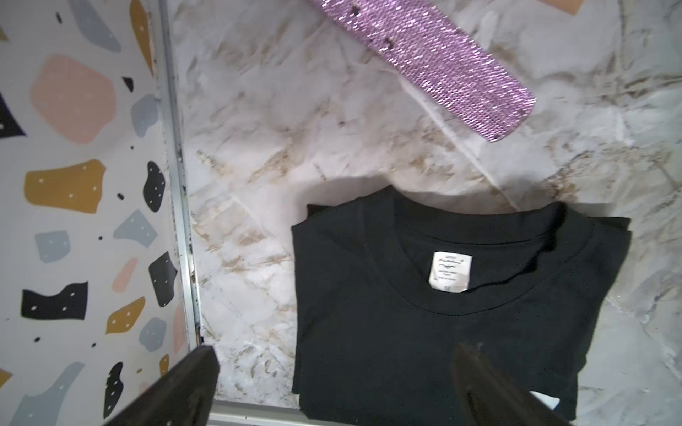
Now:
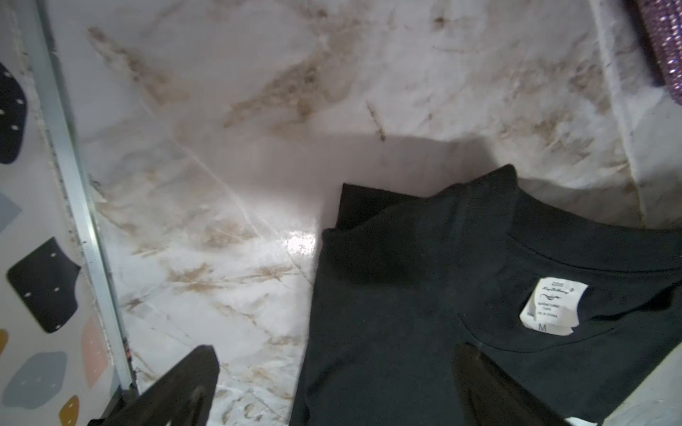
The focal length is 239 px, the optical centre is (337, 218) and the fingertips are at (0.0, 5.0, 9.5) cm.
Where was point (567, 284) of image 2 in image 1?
[458, 256]
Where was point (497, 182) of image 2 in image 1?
[381, 194]
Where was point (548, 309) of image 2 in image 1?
[448, 274]
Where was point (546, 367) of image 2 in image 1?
[478, 330]
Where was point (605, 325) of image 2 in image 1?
[512, 292]
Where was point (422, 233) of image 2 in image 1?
[343, 226]
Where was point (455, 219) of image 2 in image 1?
[358, 217]
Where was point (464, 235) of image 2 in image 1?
[369, 226]
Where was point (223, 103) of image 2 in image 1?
[248, 172]
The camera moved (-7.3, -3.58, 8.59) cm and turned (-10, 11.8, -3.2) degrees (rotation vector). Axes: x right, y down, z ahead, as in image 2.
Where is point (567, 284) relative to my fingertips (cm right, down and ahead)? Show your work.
In image 1: (458, 256)
Lens distortion: small
Corrected for the turn = (458, 256) rotated by (10, -11.8, 3.2) degrees = (399, 217)
Disparity in x = 399 − 567 = -168 px
Pixels from centre = 399 − 337 = 62 px
Depth = (focal length × move right − pixels from centre × move ahead) / disparity = (239 × (-7.3) − 62 × 8.59) / (-168) = (-1744.7 − 532.58) / (-168) = -2277.28 / (-168) = 13.6 cm
Right of the camera ≈ 13.2 cm
Down from the camera ≈ 3.4 cm
Offset = (right, down, depth) − fingertips = (13.2, 3.4, 13.6) − (0.0, 5.0, 9.5) = (13.2, -1.6, 4.1) cm
Between the fingers? no
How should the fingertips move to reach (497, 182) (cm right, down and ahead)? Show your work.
In image 1: (381, 194)
Lens distortion: small
Corrected for the turn = (381, 194) rotated by (10, -11.8, 3.2) degrees = (334, 153)
Disparity in x = 334 − 497 = -163 px
Pixels from centre = 334 − 337 = -3 px
Depth = (focal length × move right − pixels from centre × move ahead) / disparity = (239 × (-7.3) − (-3) × 8.59) / (-163) = (-1744.7 − (-25.77)) / (-163) = -1718.93 / (-163) = 10.5 cm
Right of the camera = (x − centre x) × depth / focal length = (497 − 337) × 10.5 / 239 = 7.0 cm
Down from the camera = (y − centre y) × depth / focal length = (182 − 218) × 10.5 / 239 = -1.6 cm
Offset = (right, down, depth) − fingertips = (7.0, -1.6, 10.5) − (0.0, 5.0, 9.5) = (7.0, -6.6, 1.0) cm
Between the fingers? no
